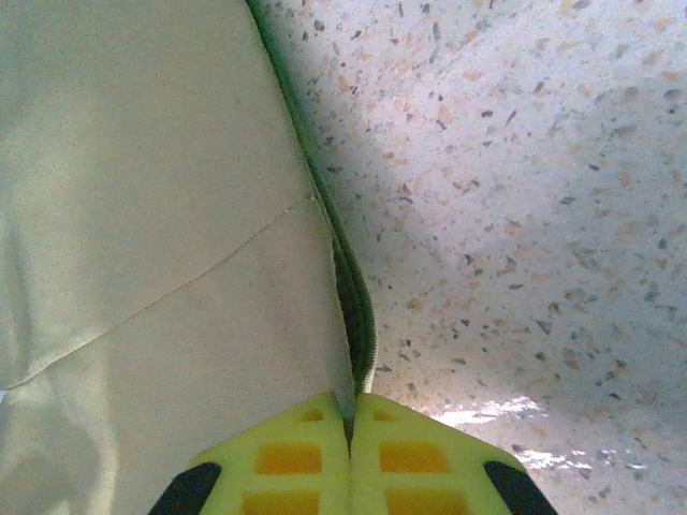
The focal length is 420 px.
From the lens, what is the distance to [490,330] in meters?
0.097

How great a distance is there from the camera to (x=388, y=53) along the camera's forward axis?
9.5cm

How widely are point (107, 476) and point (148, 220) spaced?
15.6 cm

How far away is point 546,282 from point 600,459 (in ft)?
0.133

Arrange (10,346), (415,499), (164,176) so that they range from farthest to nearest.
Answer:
(10,346)
(164,176)
(415,499)

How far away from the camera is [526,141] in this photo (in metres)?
0.084

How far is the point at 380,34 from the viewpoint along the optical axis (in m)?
0.095

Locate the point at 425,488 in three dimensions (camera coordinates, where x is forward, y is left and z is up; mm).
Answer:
(58, -11, -32)

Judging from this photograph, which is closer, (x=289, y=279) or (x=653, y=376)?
(x=653, y=376)

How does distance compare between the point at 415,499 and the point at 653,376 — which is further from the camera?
the point at 653,376

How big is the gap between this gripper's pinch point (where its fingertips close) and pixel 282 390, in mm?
47

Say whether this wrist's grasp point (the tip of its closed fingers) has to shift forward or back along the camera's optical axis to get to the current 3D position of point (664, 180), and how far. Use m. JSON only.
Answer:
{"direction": "back", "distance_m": 0.020}

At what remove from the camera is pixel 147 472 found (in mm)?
195

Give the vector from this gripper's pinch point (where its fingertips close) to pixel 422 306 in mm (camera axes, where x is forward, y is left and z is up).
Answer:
(12, -18, 23)

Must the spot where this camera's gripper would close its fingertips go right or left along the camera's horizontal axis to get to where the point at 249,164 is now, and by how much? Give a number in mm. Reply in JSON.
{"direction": "left", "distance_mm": 29}

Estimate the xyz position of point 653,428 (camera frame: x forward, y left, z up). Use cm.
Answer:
(8.3, -6.1, -3.3)

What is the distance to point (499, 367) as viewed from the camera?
98 millimetres

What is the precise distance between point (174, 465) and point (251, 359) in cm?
8.1

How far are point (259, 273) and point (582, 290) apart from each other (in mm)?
86

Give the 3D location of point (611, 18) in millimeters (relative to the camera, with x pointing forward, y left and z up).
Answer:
(72, -46, 42)

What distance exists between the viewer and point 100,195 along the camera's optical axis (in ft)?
0.541

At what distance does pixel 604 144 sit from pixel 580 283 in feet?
0.089

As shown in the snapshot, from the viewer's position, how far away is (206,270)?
14.1 cm

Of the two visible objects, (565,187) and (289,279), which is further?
(289,279)

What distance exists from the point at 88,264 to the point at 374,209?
141 millimetres

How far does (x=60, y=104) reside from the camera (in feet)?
0.540

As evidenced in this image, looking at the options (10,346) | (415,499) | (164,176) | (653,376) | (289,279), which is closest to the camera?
(415,499)
